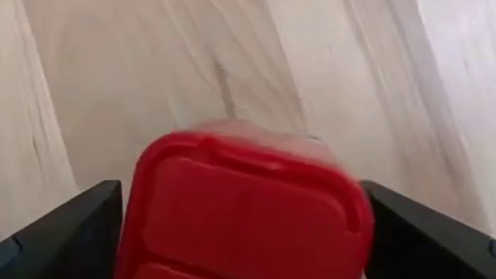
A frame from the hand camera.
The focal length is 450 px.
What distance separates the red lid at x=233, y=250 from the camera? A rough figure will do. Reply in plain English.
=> The red lid at x=233, y=250 appears at a camera distance of 88 millimeters.
